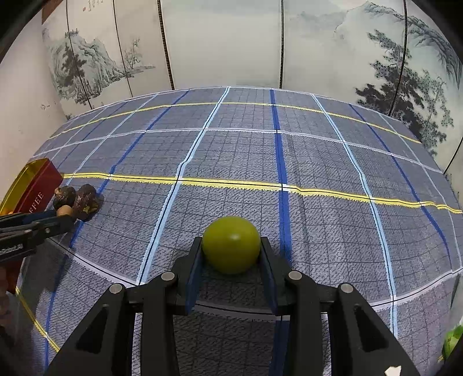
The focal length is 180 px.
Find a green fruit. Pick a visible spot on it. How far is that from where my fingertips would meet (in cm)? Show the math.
Where the fingertips would meet: pixel (231, 245), depth ≈ 12.9 cm
Green fruit: pixel (230, 239), depth ≈ 9.5 cm
Forward = object depth - fingertip depth = 9.5 - 12.9 = -3.4 cm
Right of the fingertips ≈ 0.0 cm
Down from the fingertips ≈ -1.3 cm
Distance = √(forward² + right² + down²) = √((-3.4)² + 0.0² + (-1.3)²) = 3.6 cm
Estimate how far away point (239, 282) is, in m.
0.11
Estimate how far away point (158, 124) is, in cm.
27.1
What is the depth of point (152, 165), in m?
0.20
